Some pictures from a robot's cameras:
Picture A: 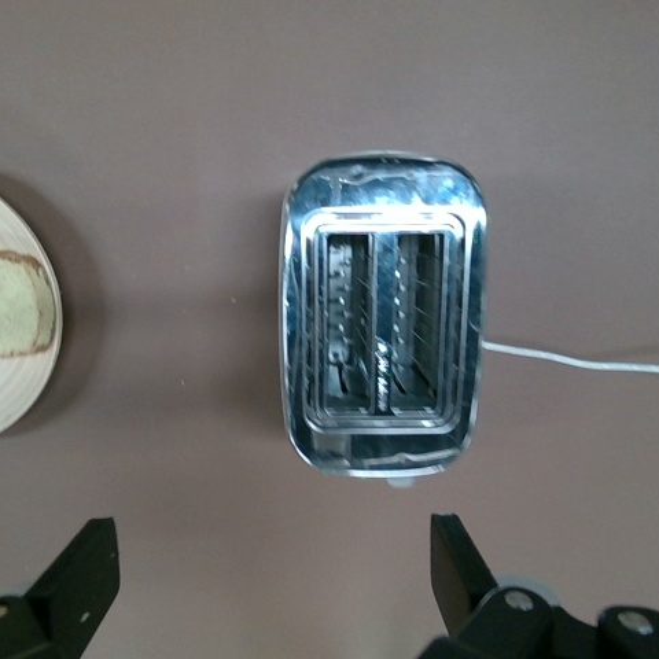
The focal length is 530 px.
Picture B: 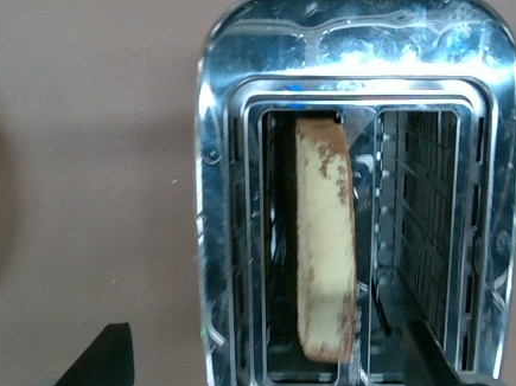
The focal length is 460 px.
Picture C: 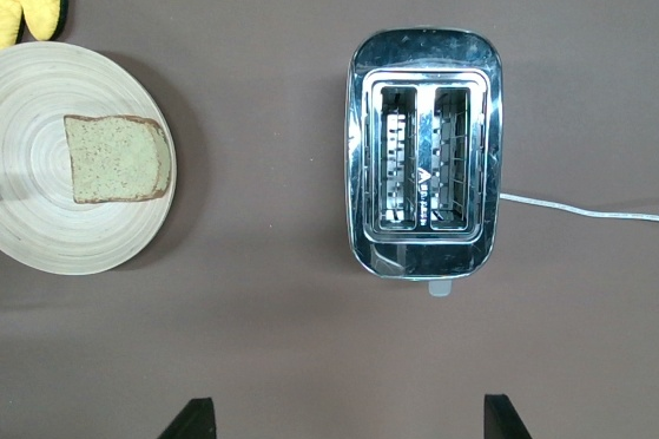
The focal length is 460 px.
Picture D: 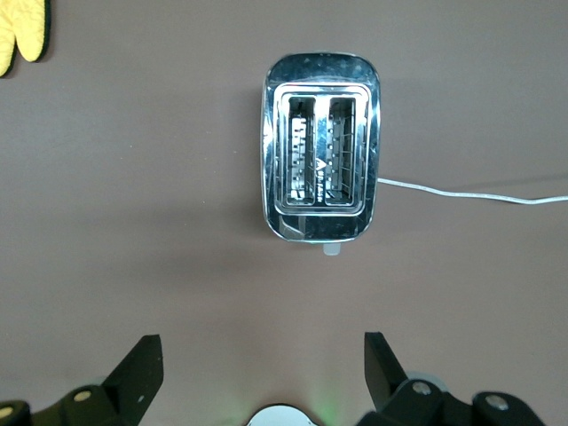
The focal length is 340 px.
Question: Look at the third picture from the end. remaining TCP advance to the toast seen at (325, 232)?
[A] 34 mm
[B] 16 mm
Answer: B

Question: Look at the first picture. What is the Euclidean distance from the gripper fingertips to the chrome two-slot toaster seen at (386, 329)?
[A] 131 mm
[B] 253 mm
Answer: B

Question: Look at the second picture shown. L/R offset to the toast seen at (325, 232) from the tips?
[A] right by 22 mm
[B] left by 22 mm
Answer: A

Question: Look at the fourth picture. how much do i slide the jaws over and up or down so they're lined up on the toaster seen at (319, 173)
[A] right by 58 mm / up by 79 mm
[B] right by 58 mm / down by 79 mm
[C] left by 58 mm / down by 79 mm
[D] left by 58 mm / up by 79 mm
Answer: A

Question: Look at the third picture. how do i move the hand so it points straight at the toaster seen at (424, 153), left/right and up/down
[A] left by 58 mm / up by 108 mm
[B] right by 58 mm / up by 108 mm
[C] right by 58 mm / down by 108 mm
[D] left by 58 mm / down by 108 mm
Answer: B

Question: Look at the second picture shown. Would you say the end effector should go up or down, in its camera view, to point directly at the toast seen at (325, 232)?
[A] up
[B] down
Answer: A

